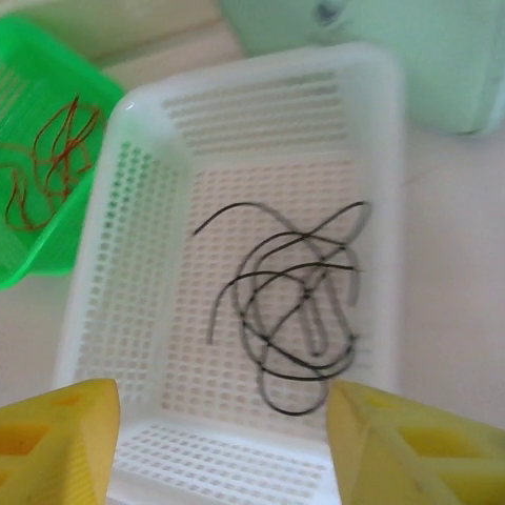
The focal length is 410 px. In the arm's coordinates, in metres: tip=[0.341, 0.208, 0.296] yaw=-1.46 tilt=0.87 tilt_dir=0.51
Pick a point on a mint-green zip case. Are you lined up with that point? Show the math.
Mint-green zip case: at (409, 53)
Where the gripper would land if lowered vertically: (366, 391)
Error right in the picture ≈ 0.065 m
Error up in the picture ≈ 0.228 m
Picture right, in the arm's axes = (cos(yaw), sin(yaw)) = (cos(-1.46), sin(-1.46)) = (0.111, -0.994)
Picture up, in the arm's axes = (-sin(yaw), cos(yaw)) = (0.994, 0.111)
Move = error right × picture right + error up × picture up = 0.065 × (0.111, -0.994) + 0.228 × (0.994, 0.111) = (0.234, -0.039) m
Goal = tip + move = (0.341, 0.208) + (0.234, -0.039) = (0.575, 0.169) m
Distance to move = √(0.234² + (-0.039)²) = 0.237 m
Lined up (within 0.02 m)? 0.237 ≥ 0.02, so no
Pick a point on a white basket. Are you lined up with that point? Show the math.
White basket: at (230, 462)
Where the gripper would land if lowered vertically: (366, 391)
Error right in the picture ≈ -0.104 m
Error up in the picture ≈ -0.054 m
Picture right, in the arm's axes = (cos(yaw), sin(yaw)) = (cos(-1.46), sin(-1.46)) = (0.111, -0.994)
Picture up, in the arm's axes = (-sin(yaw), cos(yaw)) = (0.994, 0.111)
Move = error right × picture right + error up × picture up = -0.104 × (0.111, -0.994) + (-0.054) × (0.994, 0.111) = (-0.065, 0.097) m
Goal = tip + move = (0.341, 0.208) + (-0.065, 0.097) = (0.276, 0.305) m
Distance to move = √((-0.065)² + 0.097²) = 0.117 m
Lined up (within 0.02 m)? 0.117 ≥ 0.02, so no
